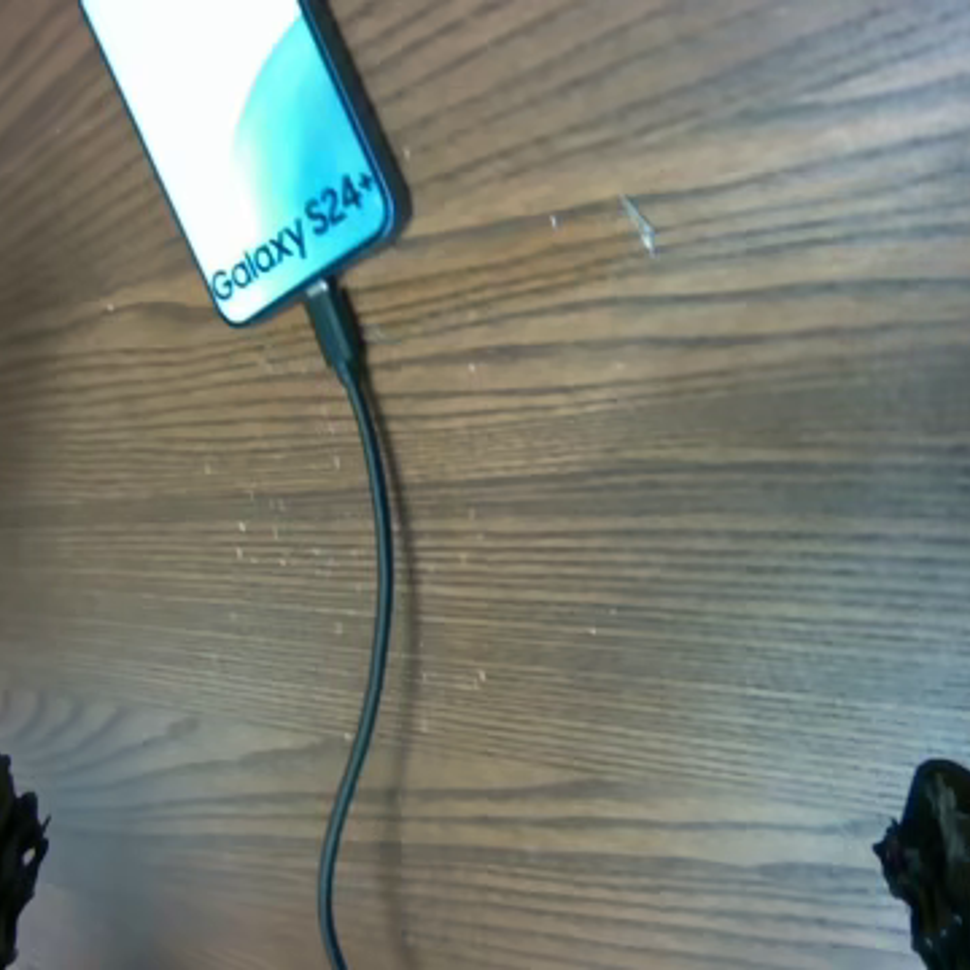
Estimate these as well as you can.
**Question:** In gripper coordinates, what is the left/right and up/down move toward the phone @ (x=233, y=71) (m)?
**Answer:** left: 0.067 metres / up: 0.074 metres

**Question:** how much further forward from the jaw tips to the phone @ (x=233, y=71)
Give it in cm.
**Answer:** approximately 18.3 centimetres

